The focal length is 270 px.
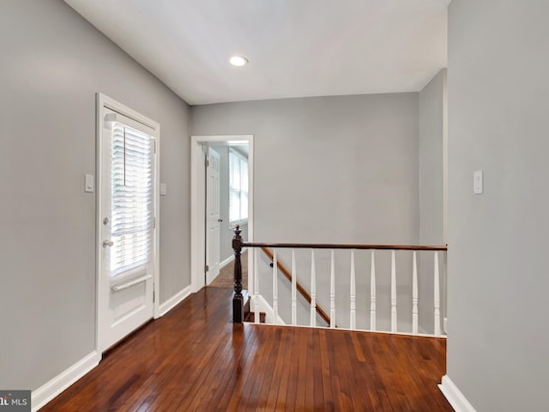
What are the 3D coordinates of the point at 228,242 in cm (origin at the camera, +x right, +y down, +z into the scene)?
(-91, 71, 530)

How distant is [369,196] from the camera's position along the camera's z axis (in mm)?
3246

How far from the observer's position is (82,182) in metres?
1.86

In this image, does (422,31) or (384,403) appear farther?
(422,31)

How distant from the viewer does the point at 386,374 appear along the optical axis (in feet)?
6.03

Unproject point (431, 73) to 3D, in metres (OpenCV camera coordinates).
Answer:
(1.55, -1.31, 2.70)

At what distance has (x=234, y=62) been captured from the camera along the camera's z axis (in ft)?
7.99

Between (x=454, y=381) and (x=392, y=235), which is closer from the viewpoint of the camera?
(x=454, y=381)

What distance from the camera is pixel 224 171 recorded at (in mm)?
5046

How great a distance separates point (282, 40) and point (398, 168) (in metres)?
1.96

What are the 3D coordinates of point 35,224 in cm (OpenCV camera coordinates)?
(-137, 11, 153)

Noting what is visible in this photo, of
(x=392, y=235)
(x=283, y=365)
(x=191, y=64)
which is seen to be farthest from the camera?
(x=392, y=235)

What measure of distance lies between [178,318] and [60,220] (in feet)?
5.12

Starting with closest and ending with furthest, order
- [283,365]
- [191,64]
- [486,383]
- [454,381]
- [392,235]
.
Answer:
[486,383]
[454,381]
[283,365]
[191,64]
[392,235]

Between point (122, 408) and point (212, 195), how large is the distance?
2.81 m

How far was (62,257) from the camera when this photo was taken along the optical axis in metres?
1.71

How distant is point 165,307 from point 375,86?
334cm

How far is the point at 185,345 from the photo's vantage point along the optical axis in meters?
2.24

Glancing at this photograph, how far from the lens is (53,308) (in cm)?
165

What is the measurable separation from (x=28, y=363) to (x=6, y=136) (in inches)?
48.9

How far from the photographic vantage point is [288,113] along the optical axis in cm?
337

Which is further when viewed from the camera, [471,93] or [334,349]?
[334,349]

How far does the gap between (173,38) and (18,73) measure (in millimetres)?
1041
